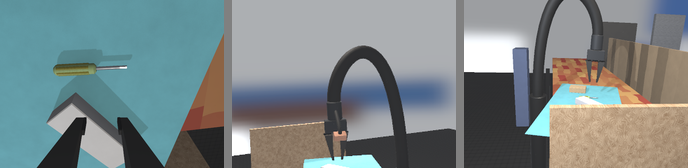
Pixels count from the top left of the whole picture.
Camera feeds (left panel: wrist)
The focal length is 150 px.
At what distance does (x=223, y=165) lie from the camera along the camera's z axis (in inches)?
70.43

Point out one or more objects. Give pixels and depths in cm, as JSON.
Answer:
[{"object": "screwdriver", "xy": [81, 69], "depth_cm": 19.6}, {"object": "block", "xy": [96, 131], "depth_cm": 22.7}]

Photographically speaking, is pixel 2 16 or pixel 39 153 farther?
pixel 39 153

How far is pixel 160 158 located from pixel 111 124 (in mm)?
144

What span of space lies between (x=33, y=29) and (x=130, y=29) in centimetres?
12.5

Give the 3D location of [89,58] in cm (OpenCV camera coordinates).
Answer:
(-3.1, -3.6, 20.5)

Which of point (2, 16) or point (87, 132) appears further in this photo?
point (87, 132)

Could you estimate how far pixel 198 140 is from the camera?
1.580 metres

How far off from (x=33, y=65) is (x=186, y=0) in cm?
21.7

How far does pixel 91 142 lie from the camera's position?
0.237m

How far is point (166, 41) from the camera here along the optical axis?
197mm

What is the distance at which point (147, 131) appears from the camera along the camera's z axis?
27.2cm

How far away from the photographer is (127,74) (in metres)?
0.218

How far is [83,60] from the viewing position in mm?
206

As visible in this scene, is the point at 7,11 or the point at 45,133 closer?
the point at 7,11

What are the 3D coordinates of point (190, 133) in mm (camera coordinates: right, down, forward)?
(821, 514, 1527)

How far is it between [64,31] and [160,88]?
0.529 feet

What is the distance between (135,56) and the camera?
20.6cm
